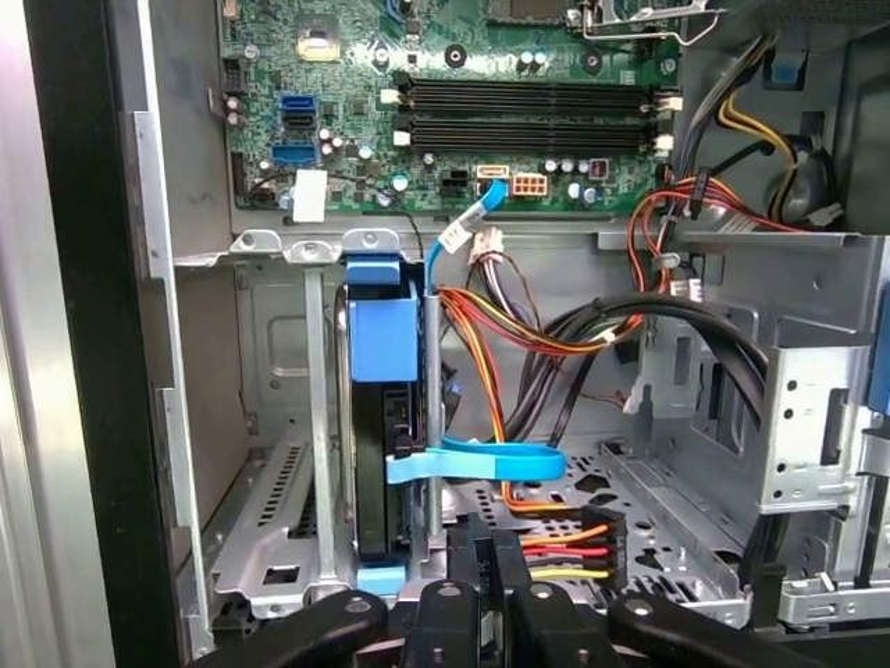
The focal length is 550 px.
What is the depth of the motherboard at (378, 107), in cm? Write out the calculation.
True size ≈ 22.8 cm
Edges: (225, 107), (658, 107)
Size in the image = 658 − 225 = 433 px
Distance = focal length × true size ÷ size in the image = 550 × 22.8 ÷ 433 = 29.0 cm
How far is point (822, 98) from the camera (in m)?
0.327
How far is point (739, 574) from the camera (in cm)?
22.2
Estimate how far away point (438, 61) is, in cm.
29.4
